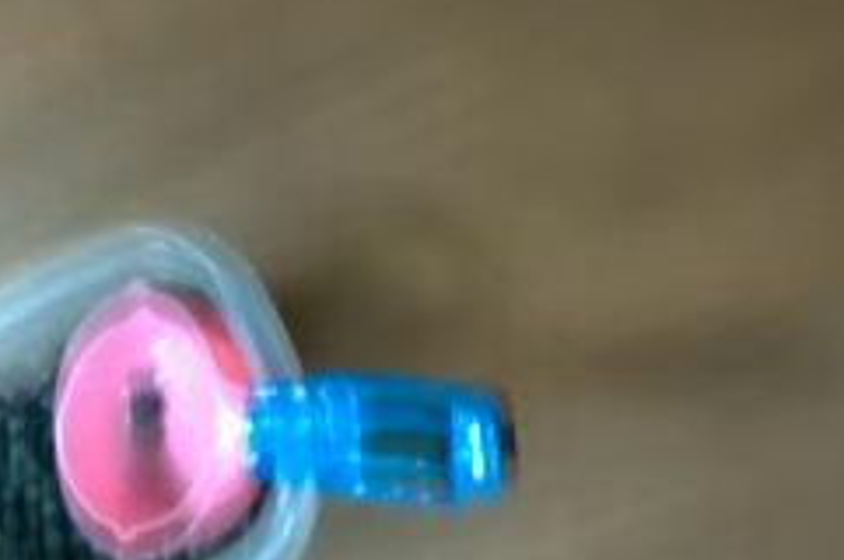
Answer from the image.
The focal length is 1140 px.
Sliding the handle near (397, 439) away from the pink plastic measuring scoop near (155, 383)? Push it left or right, as the camera sees it?
Answer: right
Does nudging the handle near (397, 439) toward the right edge of the picture mean closing in on the pink plastic measuring scoop near (155, 383) sideways?
Answer: no
